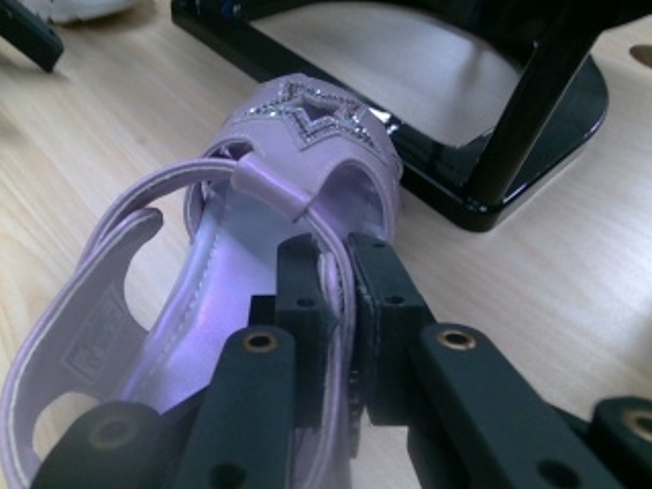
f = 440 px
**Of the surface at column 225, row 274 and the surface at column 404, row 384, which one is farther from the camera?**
the surface at column 225, row 274

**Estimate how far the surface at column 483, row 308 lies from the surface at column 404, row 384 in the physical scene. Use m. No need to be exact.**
0.12 metres

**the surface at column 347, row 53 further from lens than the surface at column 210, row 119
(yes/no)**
yes

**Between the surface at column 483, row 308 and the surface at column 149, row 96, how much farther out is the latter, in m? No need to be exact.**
0.07 metres

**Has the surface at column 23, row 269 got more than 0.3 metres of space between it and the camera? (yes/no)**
no

